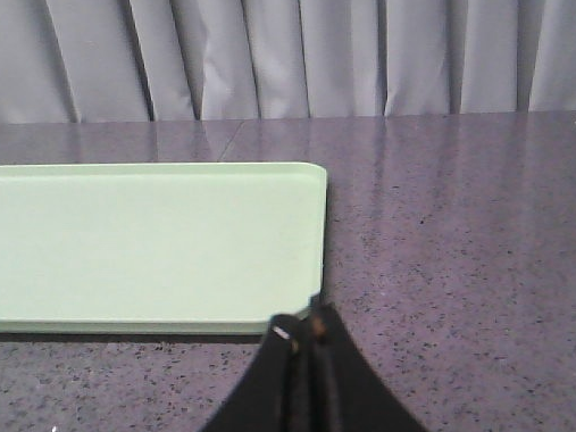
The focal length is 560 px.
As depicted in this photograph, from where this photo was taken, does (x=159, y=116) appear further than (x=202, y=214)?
Yes

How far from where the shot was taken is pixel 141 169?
538 mm

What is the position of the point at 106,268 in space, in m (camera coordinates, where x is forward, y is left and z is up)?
(0.367, 0.118, -0.034)

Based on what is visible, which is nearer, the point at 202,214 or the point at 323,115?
the point at 202,214

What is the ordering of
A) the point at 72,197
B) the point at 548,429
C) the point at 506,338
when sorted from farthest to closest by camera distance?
the point at 72,197, the point at 506,338, the point at 548,429

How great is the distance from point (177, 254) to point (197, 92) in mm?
443

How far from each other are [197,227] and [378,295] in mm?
158

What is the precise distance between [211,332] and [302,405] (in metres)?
0.211

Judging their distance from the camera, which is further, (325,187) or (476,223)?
(325,187)

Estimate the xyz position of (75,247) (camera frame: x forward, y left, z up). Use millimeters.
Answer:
(398, 149, -22)

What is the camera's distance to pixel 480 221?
0.419m

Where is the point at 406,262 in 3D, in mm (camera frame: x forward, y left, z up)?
(363, -77, -30)

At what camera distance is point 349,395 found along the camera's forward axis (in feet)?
0.266

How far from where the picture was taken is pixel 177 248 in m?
0.393

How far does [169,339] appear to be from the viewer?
0.977ft

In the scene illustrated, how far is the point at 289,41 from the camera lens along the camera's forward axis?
0.718 meters

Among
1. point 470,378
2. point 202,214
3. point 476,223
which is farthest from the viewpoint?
point 202,214

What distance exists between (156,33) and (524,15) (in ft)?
1.528

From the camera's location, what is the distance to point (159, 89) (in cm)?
76.0

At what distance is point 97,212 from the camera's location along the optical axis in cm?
45.6

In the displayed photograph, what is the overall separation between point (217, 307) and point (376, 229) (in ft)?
0.481

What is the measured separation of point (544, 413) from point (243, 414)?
8.00 inches

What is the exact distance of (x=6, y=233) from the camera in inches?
16.60
